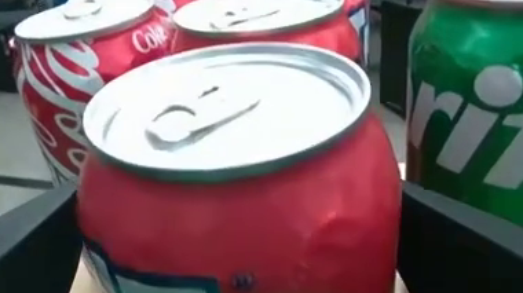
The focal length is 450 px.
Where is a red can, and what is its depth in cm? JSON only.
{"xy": [237, 205], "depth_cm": 7.1}
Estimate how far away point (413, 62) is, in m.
0.139
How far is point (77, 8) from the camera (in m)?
0.166
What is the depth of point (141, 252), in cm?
7.6
